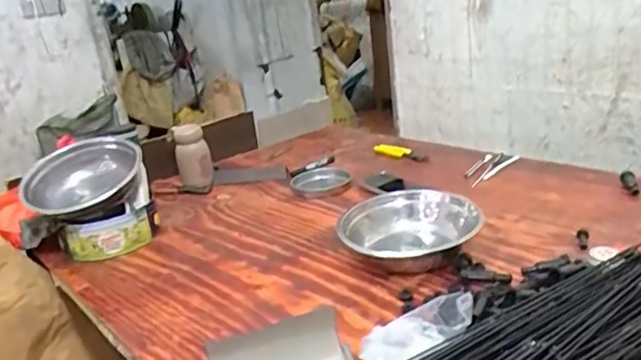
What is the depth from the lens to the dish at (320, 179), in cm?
125.8
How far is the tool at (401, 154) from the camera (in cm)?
136.8
